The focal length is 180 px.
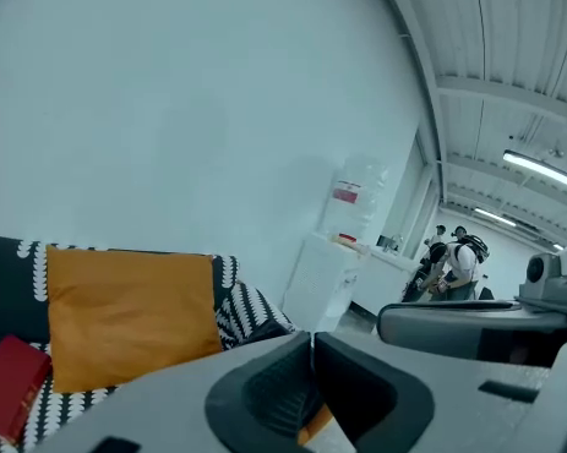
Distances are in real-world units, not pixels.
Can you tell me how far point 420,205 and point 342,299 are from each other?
3.21m

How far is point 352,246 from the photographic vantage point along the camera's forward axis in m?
0.94

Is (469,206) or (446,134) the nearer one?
(446,134)

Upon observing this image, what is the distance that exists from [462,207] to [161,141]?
677.3 centimetres

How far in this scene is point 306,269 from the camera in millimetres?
1041

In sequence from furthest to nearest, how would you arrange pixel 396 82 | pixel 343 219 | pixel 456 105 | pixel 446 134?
1. pixel 446 134
2. pixel 456 105
3. pixel 396 82
4. pixel 343 219

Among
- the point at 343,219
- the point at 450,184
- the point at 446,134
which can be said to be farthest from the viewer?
the point at 450,184

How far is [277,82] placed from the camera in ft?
2.32

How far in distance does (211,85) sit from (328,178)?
2.544 feet

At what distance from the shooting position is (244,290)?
766 millimetres

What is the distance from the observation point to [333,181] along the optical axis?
1.13 metres

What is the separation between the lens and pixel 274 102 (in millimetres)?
737

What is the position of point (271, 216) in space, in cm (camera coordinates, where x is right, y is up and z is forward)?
(-6.1, 5.2, 92.0)

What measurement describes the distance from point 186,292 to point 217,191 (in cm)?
38.7

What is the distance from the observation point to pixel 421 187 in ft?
9.83

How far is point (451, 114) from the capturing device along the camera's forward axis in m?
1.75

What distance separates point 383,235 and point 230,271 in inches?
101.24

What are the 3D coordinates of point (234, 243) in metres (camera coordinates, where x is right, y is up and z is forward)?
(-0.224, -0.073, 0.836)

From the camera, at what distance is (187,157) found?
0.61 metres

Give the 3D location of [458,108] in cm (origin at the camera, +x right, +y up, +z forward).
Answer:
(219.8, 164.0, 157.3)

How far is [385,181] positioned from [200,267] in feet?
3.24

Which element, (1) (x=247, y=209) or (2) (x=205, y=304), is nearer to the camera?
(2) (x=205, y=304)

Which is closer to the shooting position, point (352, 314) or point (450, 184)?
point (352, 314)
